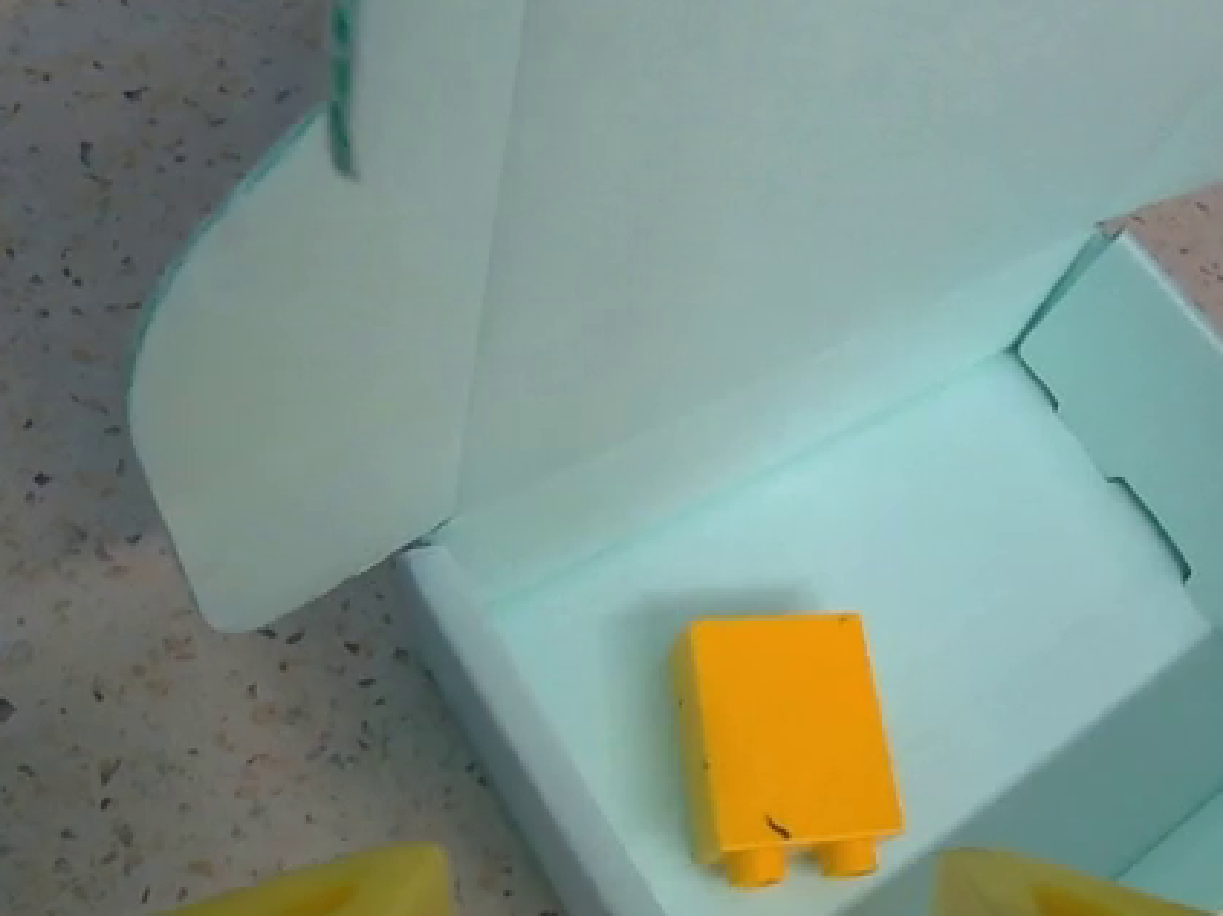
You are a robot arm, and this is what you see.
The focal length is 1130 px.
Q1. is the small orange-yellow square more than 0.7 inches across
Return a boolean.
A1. true

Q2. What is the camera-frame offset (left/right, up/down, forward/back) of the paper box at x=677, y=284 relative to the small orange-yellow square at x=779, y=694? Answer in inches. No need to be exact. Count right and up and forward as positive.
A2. (-1, 2, -2)

